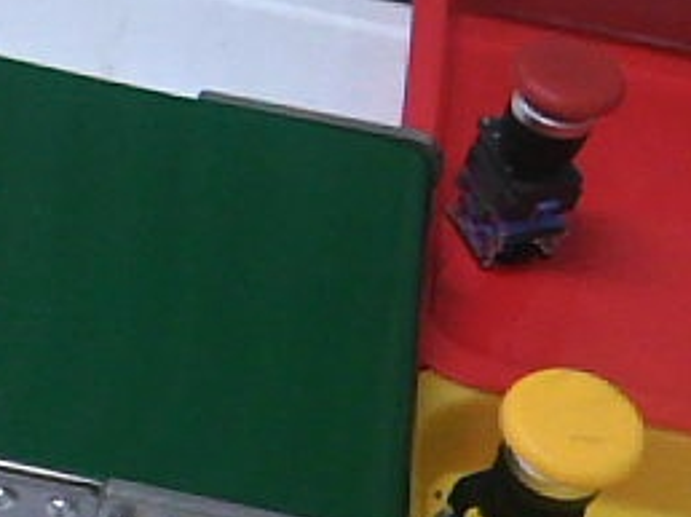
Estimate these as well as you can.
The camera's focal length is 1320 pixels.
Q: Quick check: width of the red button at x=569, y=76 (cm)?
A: 3.4
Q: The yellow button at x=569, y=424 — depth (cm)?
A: 34.6
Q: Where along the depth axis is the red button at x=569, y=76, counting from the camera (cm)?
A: 43.1
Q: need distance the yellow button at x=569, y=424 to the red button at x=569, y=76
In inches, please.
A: 5.7
